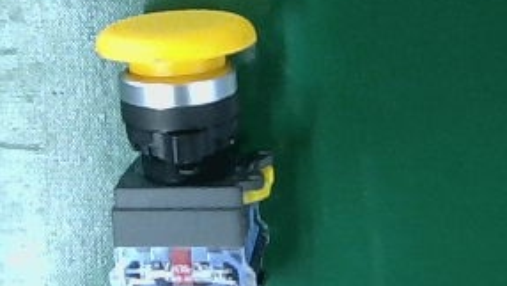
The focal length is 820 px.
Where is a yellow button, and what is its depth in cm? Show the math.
Location: (172, 43)
Opposite edges: (96, 49), (255, 38)
Size in the image = √((255 - 96)² + (49 - 38)²) = 159 px
Real size ≈ 3.9 cm
Distance from the camera = focal length · real size / size in the image = 820 · 3.9 / 159 = 20.1 cm
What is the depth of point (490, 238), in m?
0.22
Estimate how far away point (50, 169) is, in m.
0.23
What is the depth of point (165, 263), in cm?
20.0
